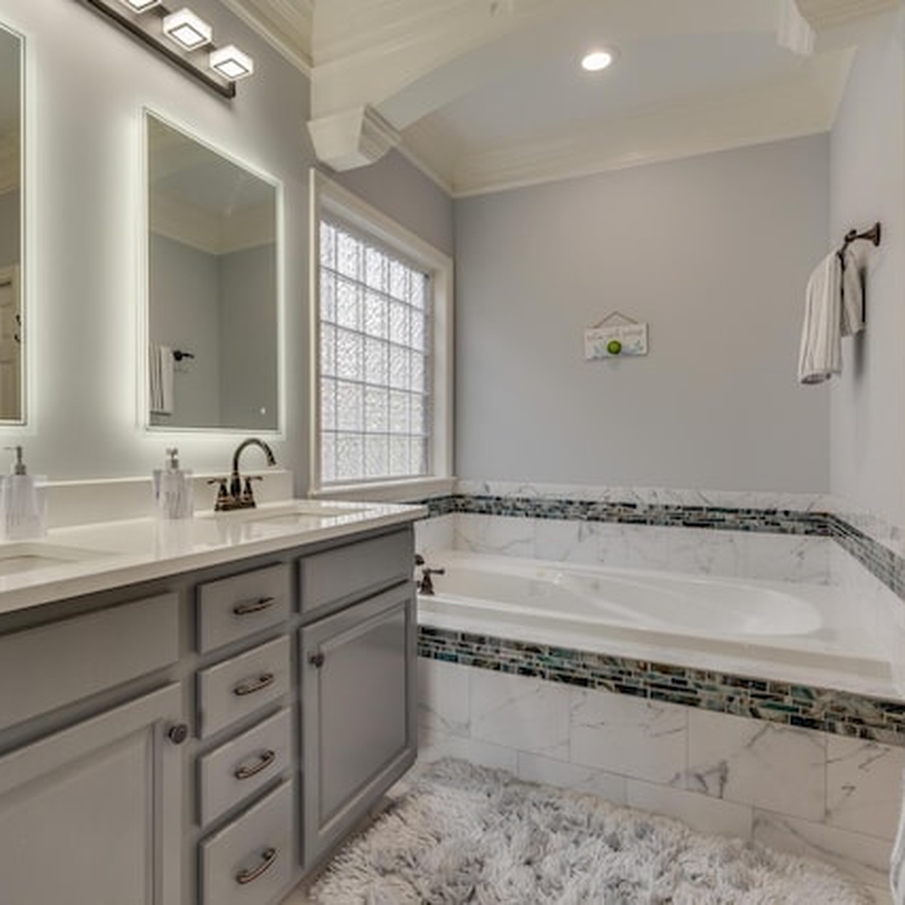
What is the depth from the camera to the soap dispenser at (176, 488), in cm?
169.8
